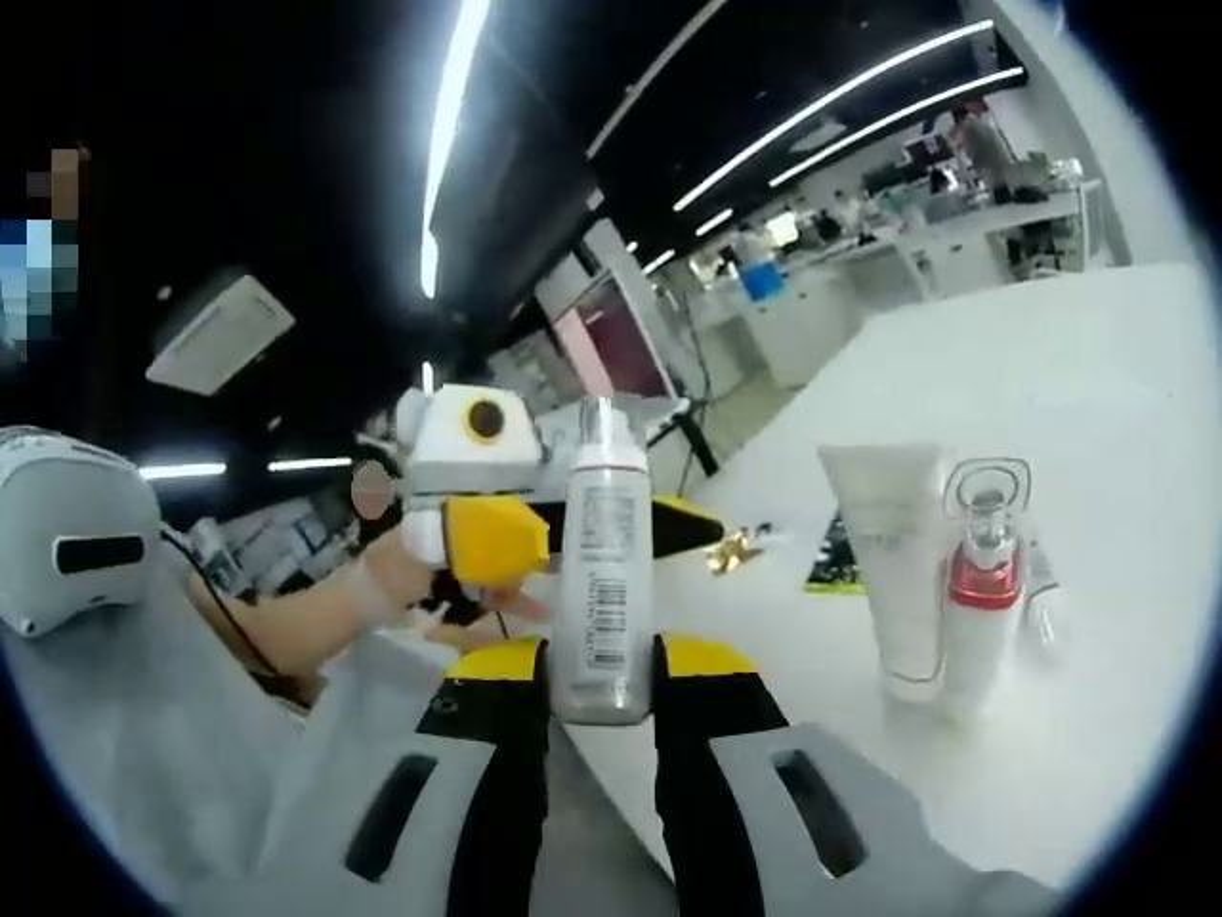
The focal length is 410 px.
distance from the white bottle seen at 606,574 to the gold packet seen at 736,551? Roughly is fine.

37 cm

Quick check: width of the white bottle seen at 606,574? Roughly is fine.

3 cm

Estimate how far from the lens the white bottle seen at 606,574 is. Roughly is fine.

11 cm

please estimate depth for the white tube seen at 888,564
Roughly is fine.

15 cm

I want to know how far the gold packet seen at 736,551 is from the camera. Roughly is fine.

44 cm

